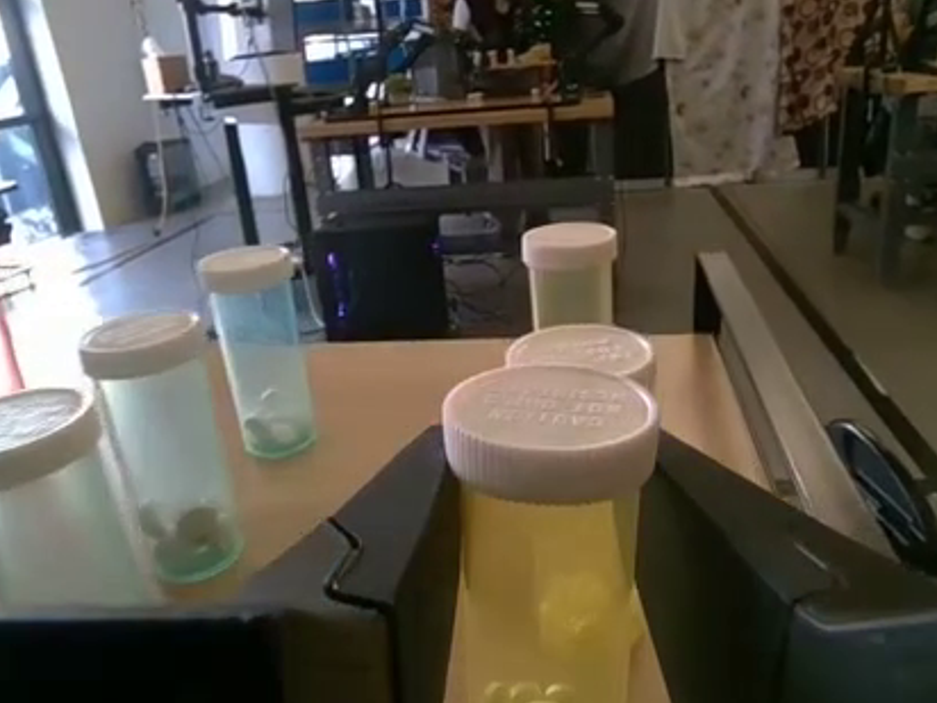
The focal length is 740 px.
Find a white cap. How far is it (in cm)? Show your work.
Pixel: (549, 426)
Endpoints: (444, 435), (658, 435)
Apparent size = 658 - 444 = 214 px
True size ≈ 2.5 cm
Distance from the camera = focal length × true size / apparent size = 740 × 2.5 / 214 = 8.6 cm
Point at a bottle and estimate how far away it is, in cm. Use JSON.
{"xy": [144, 349], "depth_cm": 15.4}
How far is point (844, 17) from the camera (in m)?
4.17
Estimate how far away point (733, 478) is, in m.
0.09
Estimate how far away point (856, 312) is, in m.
2.88
